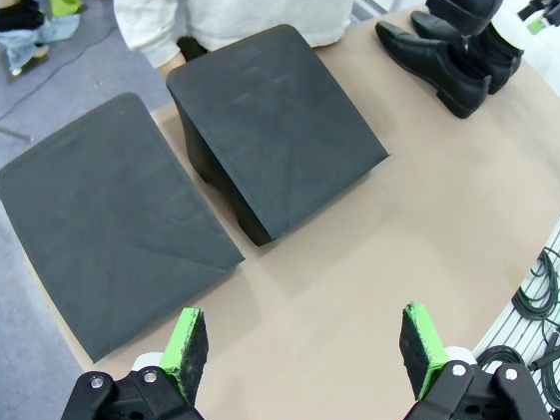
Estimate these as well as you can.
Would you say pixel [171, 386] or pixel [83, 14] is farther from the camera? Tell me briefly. Farther: pixel [83, 14]
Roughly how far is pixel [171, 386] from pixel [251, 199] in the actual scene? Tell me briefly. Close to 13 inches.
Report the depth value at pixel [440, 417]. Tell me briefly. About 3 inches.
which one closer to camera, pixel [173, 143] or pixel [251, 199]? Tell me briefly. I'd say pixel [251, 199].
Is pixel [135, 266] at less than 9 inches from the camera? no
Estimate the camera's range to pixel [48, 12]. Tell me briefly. That's 71 inches.
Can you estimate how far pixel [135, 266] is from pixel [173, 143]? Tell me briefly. It comes to 8 inches.
